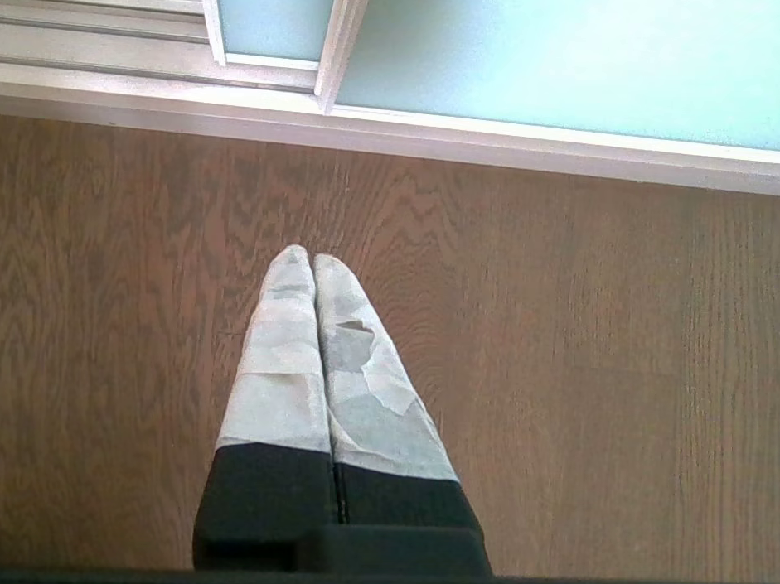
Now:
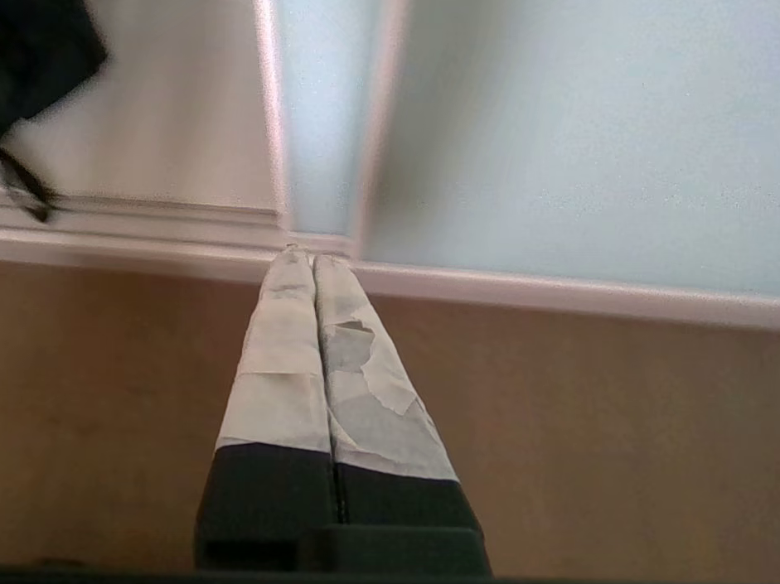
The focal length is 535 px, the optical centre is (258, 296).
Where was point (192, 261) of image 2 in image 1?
[71, 98]
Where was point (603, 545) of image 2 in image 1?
[617, 484]
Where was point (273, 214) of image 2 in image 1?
[198, 21]
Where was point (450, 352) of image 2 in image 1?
[452, 239]
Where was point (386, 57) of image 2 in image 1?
out of view
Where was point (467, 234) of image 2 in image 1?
[522, 62]
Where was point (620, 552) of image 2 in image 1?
[635, 491]
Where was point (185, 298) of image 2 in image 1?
[69, 156]
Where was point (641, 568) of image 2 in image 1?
[658, 511]
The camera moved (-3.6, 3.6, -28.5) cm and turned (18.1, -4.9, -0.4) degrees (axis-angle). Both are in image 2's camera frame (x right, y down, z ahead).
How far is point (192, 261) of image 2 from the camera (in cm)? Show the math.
In image 1: (71, 98)
Lens distortion: small
Corrected for the turn = (71, 98) rotated by (-18.1, 4.9, 0.4) degrees = (132, 277)
Parallax in x = 132 - 192 = -60 px
Pixels from centre = 132 - 258 = -126 px
Depth = (focal length * move right - pixels from centre * move ahead) / parallax = (535 * (-3.6) - (-126) * (-28.5)) / (-60) = (-1926 - 3591) / (-60) = -5517 / (-60) = 92.0 cm
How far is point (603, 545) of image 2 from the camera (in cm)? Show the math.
In image 1: (617, 484)
Lens distortion: small
Corrected for the turn = (617, 484) rotated by (-18.1, 4.9, 0.4) degrees = (768, 735)
Parallax in y = 735 - 545 = 190 px
Pixels from centre = 735 - 296 = 439 px
Depth = (focal length * move down - pixels from centre * move ahead) / parallax = (535 * 3.6 - 439 * (-28.5)) / 190 = (1926 - (-12511.5)) / 190 = 14437.5 / 190 = 76.0 cm
